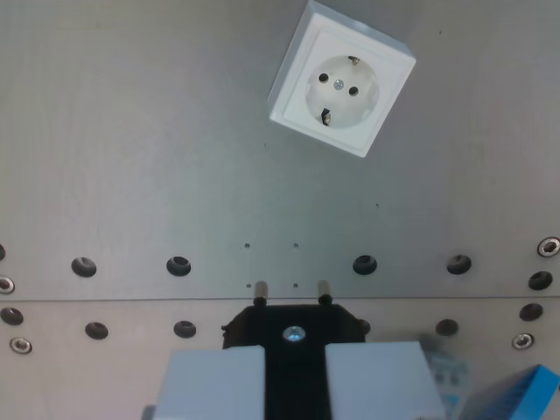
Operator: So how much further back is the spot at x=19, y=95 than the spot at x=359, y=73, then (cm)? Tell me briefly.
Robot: Measured from the camera, the spot at x=19, y=95 sits behind the spot at x=359, y=73 by 4.8 centimetres.
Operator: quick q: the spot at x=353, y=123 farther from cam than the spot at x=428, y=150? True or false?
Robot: false
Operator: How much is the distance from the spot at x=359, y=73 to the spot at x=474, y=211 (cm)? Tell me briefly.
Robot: Between the spot at x=359, y=73 and the spot at x=474, y=211, the distance is 14.7 centimetres.
